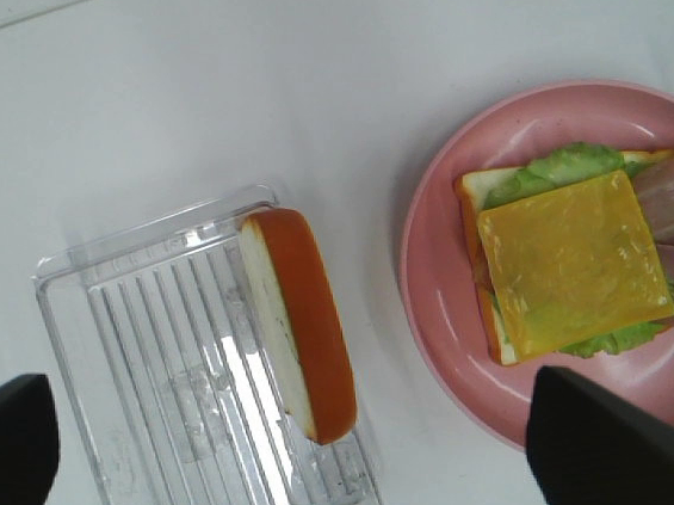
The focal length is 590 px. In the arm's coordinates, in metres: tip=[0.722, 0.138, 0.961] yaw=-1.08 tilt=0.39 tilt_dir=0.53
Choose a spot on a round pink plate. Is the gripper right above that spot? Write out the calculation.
Round pink plate: pixel (619, 115)
Where the gripper would land: (291, 351)
Offset right in the image ≈ 0.185 m
Offset up in the image ≈ 0.121 m
Image right, in the arm's axes = (cos(yaw), sin(yaw)) = (cos(-1.08), sin(-1.08)) = (0.471, -0.882)
Image up, in the arm's axes = (-sin(yaw), cos(yaw)) = (0.882, 0.471)
Move = offset right * image right + offset up * image up = 0.185 * (0.471, -0.882) + 0.121 * (0.882, 0.471) = (0.194, -0.106) m
New position = tip + move = (0.722, 0.138) + (0.194, -0.106) = (0.916, 0.032) m
Length of the move = sqrt(0.194^2 + (-0.106)^2) = 0.221 m
Lined up (within 0.02 m)? 0.221 >= 0.02, so no
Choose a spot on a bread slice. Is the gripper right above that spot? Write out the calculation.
Bread slice: pixel (290, 289)
Where the gripper would land: (291, 351)
Offset right in the image ≈ 0.000 m
Offset up in the image ≈ 0.023 m
Image right, in the arm's axes = (cos(yaw), sin(yaw)) = (cos(-1.08), sin(-1.08)) = (0.471, -0.882)
Image up, in the arm's axes = (-sin(yaw), cos(yaw)) = (0.882, 0.471)
Move = offset right * image right + offset up * image up = 0.000 * (0.471, -0.882) + 0.023 * (0.882, 0.471) = (0.020, 0.011) m
New position = tip + move = (0.722, 0.138) + (0.020, 0.011) = (0.742, 0.149) m
Length of the move = sqrt(0.020^2 + 0.011^2) = 0.023 m
Lined up (within 0.02 m)? 0.023 >= 0.02, so no
